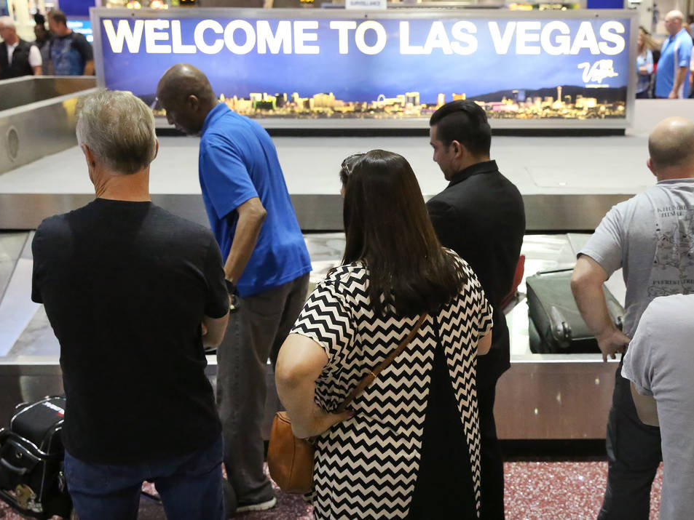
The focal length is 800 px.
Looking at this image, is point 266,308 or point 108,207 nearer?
point 108,207

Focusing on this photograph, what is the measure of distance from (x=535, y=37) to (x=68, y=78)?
17.9ft

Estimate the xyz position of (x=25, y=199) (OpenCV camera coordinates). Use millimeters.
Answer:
(-1730, -325, 4323)

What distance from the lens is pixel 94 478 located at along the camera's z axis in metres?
1.84

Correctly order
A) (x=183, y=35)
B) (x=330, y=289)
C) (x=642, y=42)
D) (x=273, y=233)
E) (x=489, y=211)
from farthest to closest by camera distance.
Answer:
(x=642, y=42) → (x=183, y=35) → (x=273, y=233) → (x=489, y=211) → (x=330, y=289)

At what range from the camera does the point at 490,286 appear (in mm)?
2414

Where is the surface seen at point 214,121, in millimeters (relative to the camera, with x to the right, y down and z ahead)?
(-455, -475, 2749)

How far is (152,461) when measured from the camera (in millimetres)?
1834

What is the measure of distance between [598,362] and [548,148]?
3295mm

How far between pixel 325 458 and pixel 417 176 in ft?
11.1

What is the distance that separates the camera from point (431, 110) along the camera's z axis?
22.0ft

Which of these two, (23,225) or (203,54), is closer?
(23,225)

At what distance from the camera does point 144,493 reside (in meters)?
2.75

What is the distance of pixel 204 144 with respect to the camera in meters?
2.65

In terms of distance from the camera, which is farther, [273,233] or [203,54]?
[203,54]

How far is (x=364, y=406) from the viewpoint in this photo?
5.67ft

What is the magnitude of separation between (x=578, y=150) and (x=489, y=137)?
3.85 meters

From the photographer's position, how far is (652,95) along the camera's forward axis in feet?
40.2

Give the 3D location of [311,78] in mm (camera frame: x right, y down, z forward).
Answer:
(-294, -1500, 6591)

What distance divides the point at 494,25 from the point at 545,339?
3765mm

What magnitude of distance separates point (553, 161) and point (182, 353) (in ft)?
13.8

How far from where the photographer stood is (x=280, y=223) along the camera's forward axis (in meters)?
2.88

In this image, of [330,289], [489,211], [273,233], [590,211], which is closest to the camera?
[330,289]
